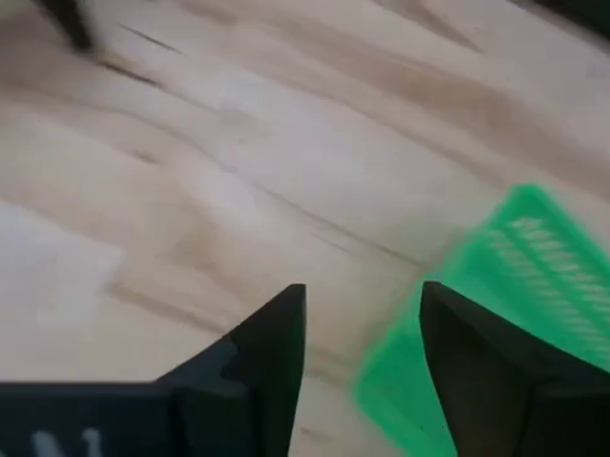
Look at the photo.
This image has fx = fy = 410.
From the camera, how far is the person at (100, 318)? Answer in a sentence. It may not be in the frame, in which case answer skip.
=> skip
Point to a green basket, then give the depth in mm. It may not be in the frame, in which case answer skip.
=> (557, 298), 192 millimeters
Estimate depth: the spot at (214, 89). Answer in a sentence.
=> The spot at (214, 89) sits about 213 millimeters away.
